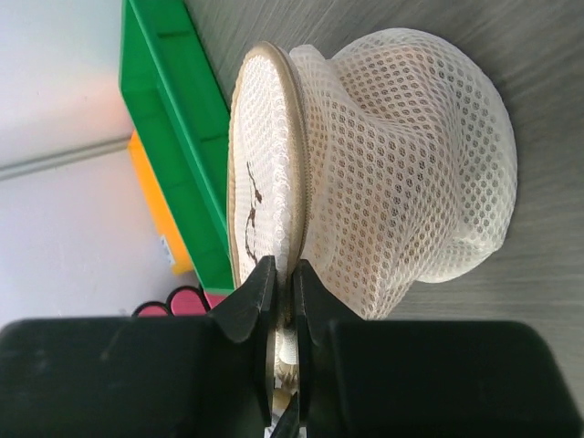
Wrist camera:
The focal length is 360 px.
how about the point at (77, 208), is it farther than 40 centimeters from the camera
yes
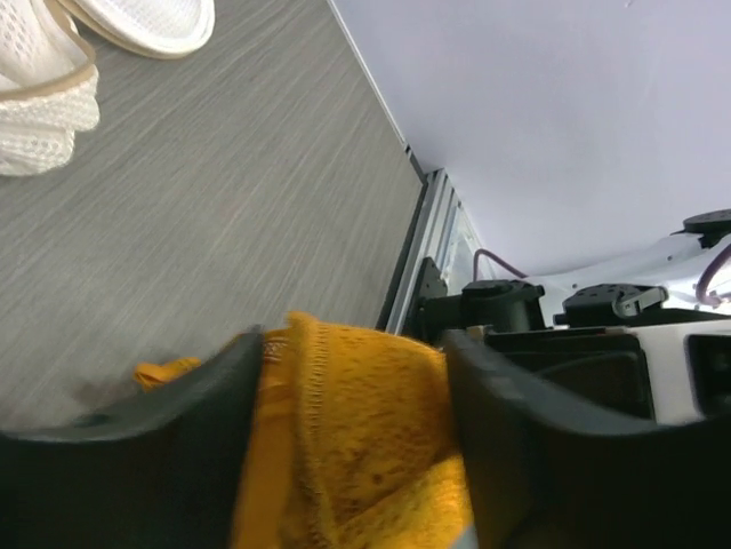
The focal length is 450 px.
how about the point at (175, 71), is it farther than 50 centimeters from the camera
no
